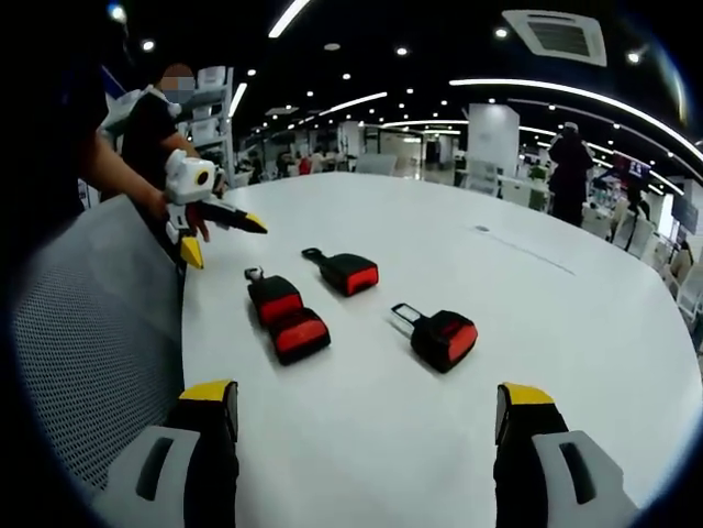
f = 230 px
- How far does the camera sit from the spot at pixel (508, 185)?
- Around 2363 millimetres.
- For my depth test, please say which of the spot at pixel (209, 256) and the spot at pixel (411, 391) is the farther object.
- The spot at pixel (209, 256).
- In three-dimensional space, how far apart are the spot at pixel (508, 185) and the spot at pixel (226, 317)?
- Around 3150 millimetres.
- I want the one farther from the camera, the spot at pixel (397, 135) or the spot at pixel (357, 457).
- The spot at pixel (397, 135).
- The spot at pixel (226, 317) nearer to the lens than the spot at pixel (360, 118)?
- Yes.
